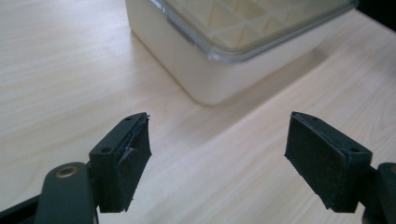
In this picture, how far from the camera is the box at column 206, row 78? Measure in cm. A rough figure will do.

20 cm

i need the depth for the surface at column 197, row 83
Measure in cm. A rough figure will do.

21 cm

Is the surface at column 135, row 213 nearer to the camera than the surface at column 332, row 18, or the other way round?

the surface at column 135, row 213

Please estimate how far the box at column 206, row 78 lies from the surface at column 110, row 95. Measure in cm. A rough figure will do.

11 cm

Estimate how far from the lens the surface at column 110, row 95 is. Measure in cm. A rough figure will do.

22 cm

